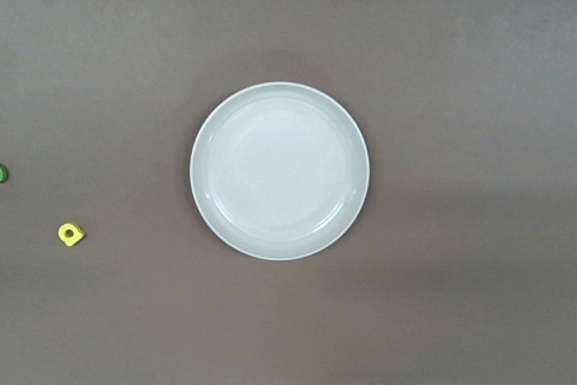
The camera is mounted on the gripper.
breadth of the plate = 198 mm
